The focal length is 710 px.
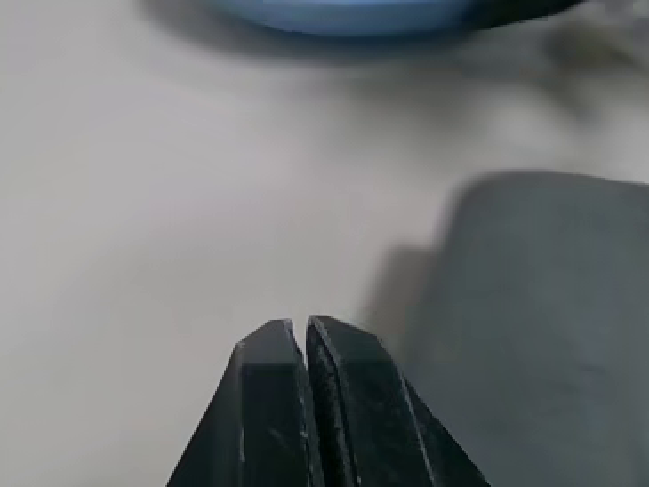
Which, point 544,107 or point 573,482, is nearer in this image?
point 573,482

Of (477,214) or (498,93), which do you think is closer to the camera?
(477,214)

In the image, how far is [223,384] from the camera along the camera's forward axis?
0.077 metres

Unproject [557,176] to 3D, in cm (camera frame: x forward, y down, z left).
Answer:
(19.5, -1.7, -6.1)

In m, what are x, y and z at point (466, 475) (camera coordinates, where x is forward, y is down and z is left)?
(0.069, 0.022, -0.014)

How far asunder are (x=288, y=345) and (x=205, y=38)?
26.1 cm

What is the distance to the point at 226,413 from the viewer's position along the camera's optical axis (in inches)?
2.83

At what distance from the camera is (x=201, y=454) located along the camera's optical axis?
6.8 centimetres

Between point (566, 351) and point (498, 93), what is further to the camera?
point (498, 93)

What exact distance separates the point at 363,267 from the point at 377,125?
0.073 metres

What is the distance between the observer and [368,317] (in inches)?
7.91

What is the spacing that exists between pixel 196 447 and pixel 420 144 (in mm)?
201

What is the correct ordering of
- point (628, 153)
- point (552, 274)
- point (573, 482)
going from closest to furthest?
point (573, 482) → point (552, 274) → point (628, 153)

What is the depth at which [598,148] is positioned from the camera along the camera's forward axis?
10.00 inches

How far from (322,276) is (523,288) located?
6.4cm

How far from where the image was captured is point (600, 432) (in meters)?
0.137

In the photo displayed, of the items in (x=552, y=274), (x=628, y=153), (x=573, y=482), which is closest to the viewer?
(x=573, y=482)

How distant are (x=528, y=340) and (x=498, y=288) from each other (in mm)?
16

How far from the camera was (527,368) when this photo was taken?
0.487ft

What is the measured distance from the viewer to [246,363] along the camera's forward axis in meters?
0.078

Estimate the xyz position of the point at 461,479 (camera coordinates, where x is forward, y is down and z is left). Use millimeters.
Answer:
(68, 23, -13)

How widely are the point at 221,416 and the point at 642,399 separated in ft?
0.336

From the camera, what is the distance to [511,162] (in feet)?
0.817
